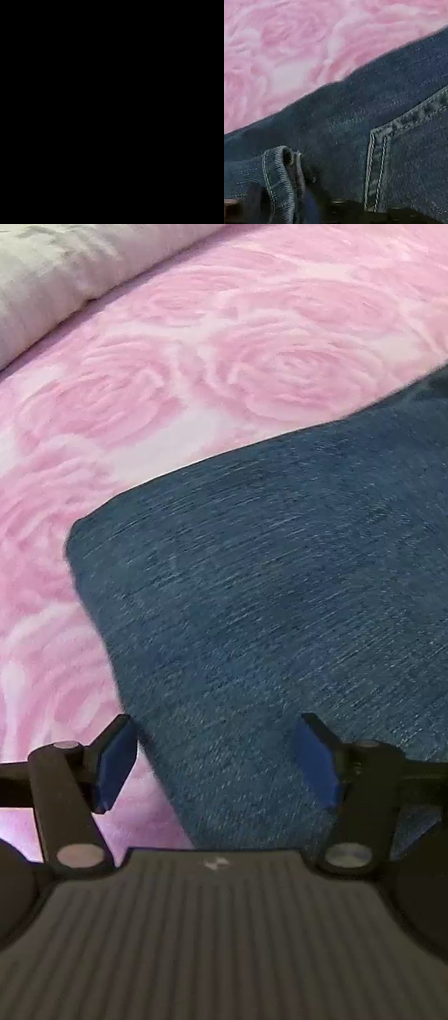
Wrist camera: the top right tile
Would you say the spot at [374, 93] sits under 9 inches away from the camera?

Yes.

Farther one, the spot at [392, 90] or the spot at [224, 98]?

spot at [224, 98]

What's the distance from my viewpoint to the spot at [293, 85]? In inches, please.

8

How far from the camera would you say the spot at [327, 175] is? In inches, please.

6

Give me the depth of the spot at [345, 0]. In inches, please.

9

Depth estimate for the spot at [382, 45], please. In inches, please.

8

